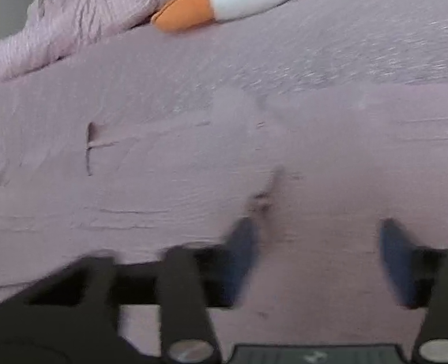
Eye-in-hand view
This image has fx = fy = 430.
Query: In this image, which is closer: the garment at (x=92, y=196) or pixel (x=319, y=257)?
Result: pixel (x=319, y=257)
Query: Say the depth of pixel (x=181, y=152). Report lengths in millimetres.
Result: approximately 357 mm
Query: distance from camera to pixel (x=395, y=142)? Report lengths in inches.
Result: approximately 10.1 in
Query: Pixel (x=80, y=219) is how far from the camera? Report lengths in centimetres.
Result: approximately 32.5 cm
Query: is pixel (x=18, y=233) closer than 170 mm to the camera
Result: no
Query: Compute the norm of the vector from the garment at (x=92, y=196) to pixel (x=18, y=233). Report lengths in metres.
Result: approximately 0.078 m
